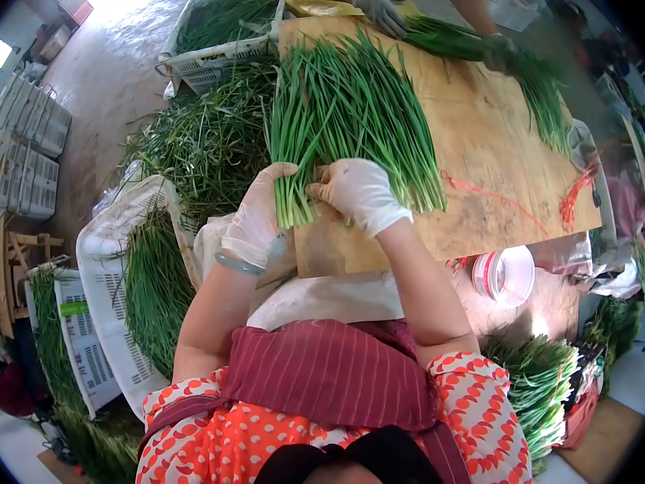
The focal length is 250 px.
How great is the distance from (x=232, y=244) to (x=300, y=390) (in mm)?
186

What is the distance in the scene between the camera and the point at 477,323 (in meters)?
0.80

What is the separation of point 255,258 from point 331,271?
0.12 metres

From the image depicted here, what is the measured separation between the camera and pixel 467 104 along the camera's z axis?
39.3 centimetres

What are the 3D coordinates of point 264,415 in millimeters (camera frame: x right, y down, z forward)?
(-48, 149, 170)

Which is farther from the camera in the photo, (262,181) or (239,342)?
(262,181)

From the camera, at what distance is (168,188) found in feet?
1.69

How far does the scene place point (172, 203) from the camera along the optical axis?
20.05 inches

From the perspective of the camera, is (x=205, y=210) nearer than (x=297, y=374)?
No

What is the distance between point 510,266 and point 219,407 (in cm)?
105.9

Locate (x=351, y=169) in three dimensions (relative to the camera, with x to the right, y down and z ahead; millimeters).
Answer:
(34, -84, 276)

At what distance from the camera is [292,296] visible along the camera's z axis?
0.38 meters

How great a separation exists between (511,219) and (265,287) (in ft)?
1.56

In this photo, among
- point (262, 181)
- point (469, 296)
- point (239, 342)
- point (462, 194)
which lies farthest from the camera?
point (469, 296)

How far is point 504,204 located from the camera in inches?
14.70

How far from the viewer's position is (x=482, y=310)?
2.658 feet

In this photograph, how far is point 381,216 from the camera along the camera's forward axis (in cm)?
24.8

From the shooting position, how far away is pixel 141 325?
0.62 m

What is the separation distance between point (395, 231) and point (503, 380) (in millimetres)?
208

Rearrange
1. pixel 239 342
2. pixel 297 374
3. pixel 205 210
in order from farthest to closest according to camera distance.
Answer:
pixel 205 210 → pixel 239 342 → pixel 297 374

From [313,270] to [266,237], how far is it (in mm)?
95

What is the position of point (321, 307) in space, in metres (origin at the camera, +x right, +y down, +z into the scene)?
(-0.001, 0.094, 0.350)

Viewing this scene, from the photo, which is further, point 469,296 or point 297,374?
point 469,296
